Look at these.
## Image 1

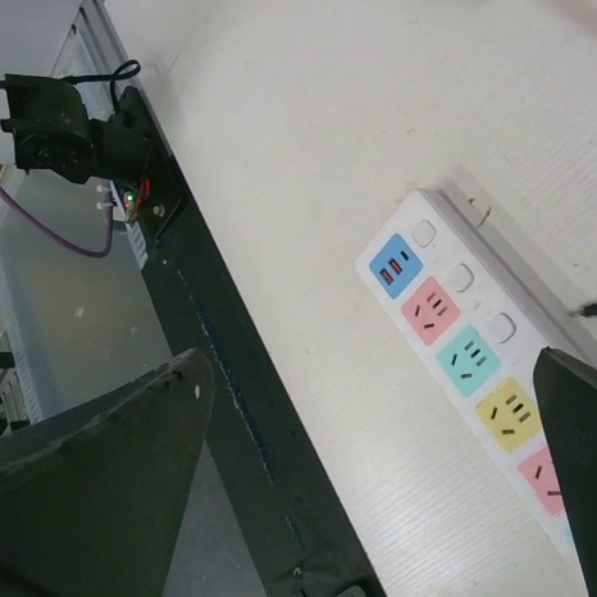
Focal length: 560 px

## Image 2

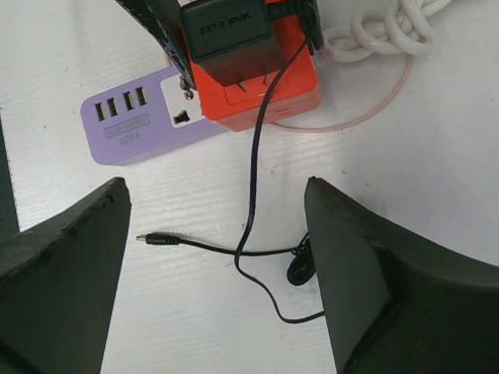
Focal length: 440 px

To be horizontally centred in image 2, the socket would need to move right.
